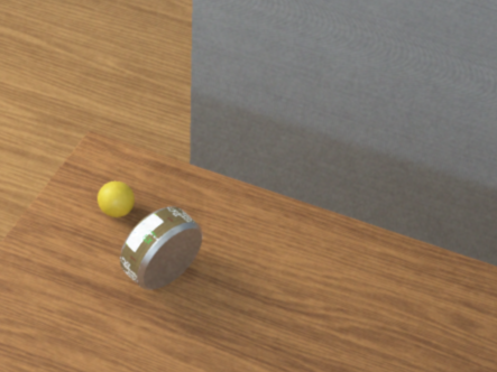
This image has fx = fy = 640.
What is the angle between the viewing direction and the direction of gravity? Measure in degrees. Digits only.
43
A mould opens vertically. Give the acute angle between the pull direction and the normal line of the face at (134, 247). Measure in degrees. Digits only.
49
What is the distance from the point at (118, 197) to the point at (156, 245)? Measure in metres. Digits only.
0.115
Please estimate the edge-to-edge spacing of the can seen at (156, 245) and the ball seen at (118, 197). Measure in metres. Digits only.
0.061
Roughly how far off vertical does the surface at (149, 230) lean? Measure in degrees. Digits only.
72
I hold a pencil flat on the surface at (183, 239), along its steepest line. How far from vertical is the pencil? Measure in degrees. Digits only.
0
